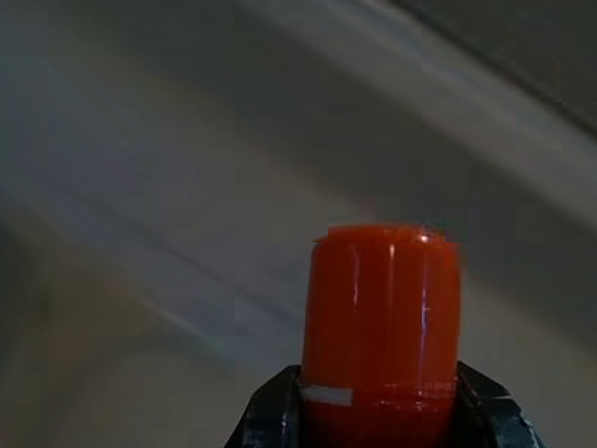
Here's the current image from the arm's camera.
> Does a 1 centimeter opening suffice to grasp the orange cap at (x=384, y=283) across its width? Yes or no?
no
